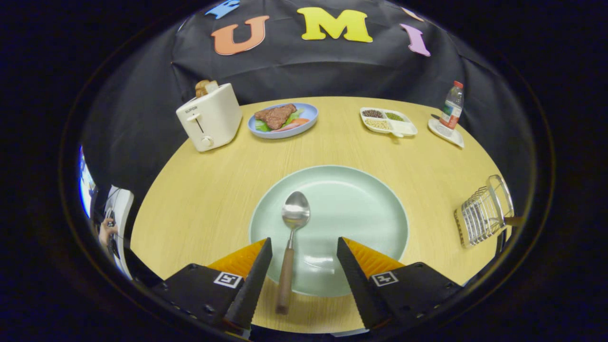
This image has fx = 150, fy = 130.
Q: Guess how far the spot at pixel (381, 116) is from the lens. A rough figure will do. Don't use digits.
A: Sixteen inches.
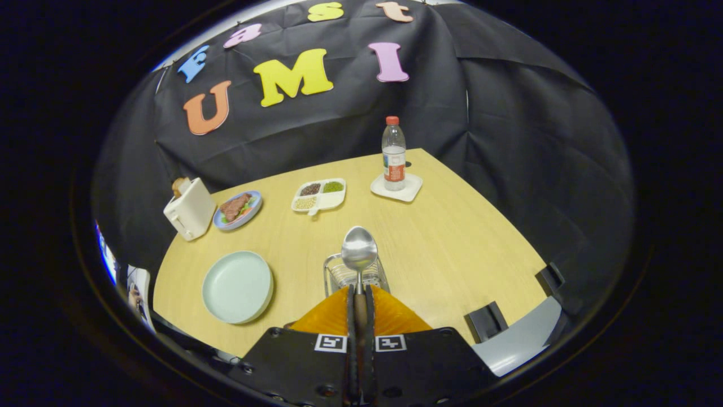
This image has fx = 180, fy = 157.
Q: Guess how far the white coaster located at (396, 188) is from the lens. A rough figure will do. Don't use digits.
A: Twenty inches.
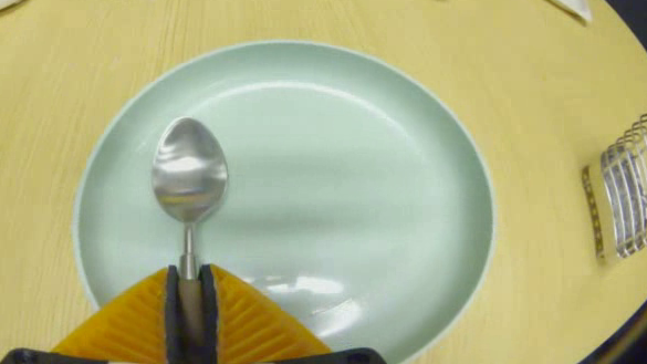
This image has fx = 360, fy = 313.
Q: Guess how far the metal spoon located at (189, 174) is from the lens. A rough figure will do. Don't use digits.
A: Seven inches.
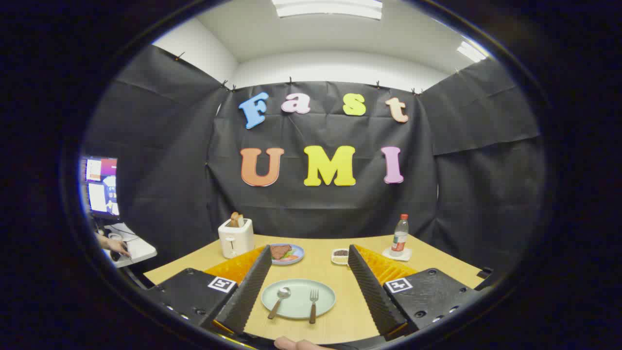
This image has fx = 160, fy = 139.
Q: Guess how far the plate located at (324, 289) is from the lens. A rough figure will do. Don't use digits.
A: Fourteen inches.
